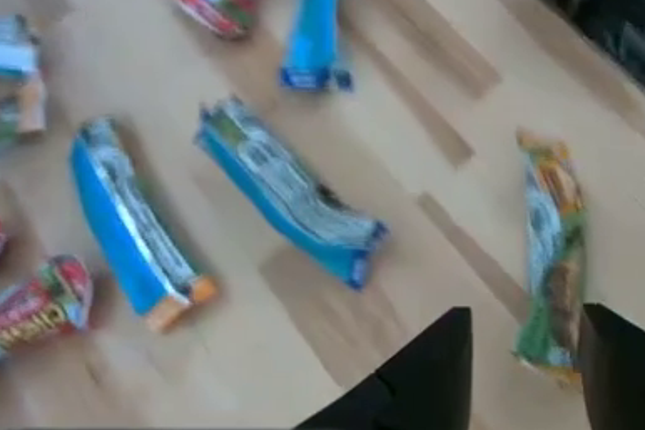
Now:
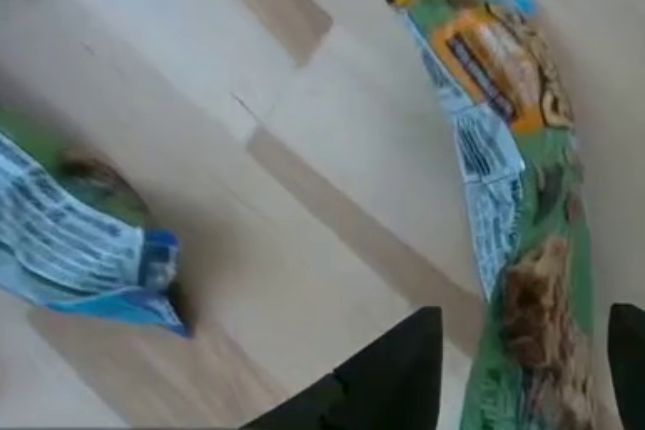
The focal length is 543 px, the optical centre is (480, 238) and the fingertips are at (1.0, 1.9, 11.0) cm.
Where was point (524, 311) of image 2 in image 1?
[557, 285]
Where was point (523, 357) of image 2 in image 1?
[554, 302]
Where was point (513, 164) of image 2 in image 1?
[555, 227]
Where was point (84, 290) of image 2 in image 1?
[334, 244]
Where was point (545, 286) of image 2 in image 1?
[569, 273]
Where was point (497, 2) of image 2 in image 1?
[559, 159]
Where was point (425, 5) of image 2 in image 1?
[532, 153]
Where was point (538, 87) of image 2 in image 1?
[575, 195]
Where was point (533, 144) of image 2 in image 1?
[568, 218]
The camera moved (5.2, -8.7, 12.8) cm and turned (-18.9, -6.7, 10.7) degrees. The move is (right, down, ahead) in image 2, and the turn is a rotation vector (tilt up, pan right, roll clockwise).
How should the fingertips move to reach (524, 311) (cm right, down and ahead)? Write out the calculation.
In image 1: (557, 285)
Lens distortion: small
Without the rotation = (557, 285) rotated by (18.9, 6.7, -10.7) degrees = (617, 80)
Disparity in y = 80 - 311 = -231 px
Pixels from centre = 80 - 238 = -158 px
Depth = (focal length * move down - pixels from centre * move ahead) / disparity = (543 * (-8.7) - (-158) * 12.8) / (-231) = (-4724.1 - (-2022.4)) / (-231) = -2701.7 / (-231) = 11.7 cm
Right of the camera = (x - centre x) * depth / focal length = (524 - 480) * 11.7 / 543 = 0.9 cm
Down from the camera = (y - centre y) * depth / focal length = (311 - 238) * 11.7 / 543 = 1.6 cm
From the fingertips = (right, down, depth) - fingertips = (0.9, 1.6, 11.7) - (1.0, 1.9, 11.0) = (-0.1, -0.3, 0.7) cm
If I closed now, would that point be between the fingertips? maybe
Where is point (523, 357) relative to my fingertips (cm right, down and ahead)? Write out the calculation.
In image 1: (554, 302)
Lens distortion: small
Without the rotation = (554, 302) rotated by (18.9, 6.7, -10.7) degrees = (616, 99)
Disparity in y = 99 - 357 = -258 px
Pixels from centre = 99 - 238 = -139 px
Depth = (focal length * move down - pixels from centre * move ahead) / disparity = (543 * (-8.7) - (-139) * 12.8) / (-258) = (-4724.1 - (-1779.2)) / (-258) = -2944.9 / (-258) = 11.4 cm
Right of the camera = (x - centre x) * depth / focal length = (523 - 480) * 11.4 / 543 = 0.9 cm
Down from the camera = (y - centre y) * depth / focal length = (357 - 238) * 11.4 / 543 = 2.5 cm
From the fingertips = (right, down, depth) - fingertips = (0.9, 2.5, 11.4) - (1.0, 1.9, 11.0) = (-0.1, 0.6, 0.4) cm
If I closed now, would that point be between the fingertips? yes
